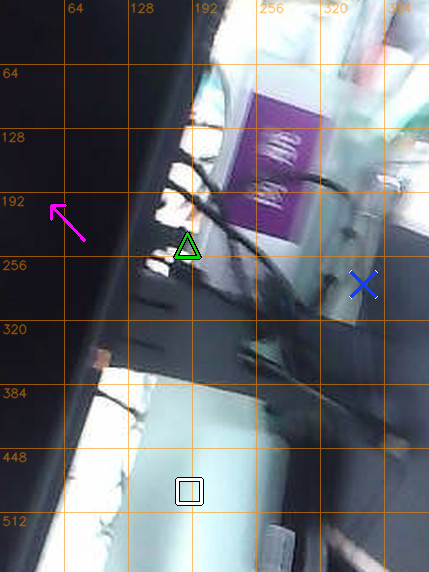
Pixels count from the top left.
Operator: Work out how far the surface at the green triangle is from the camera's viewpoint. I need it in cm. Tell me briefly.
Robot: That's 64.9 cm.
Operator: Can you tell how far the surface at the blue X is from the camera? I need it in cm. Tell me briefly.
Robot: Close to 71.9 cm.
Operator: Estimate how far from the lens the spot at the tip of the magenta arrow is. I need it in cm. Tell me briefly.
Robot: It's about 45.8 cm away.
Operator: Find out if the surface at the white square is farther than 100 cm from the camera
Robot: No
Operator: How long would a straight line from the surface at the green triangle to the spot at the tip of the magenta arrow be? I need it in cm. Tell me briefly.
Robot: The distance is about 20.4 cm.
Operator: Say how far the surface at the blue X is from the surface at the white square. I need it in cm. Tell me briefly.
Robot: About 22.8 cm.
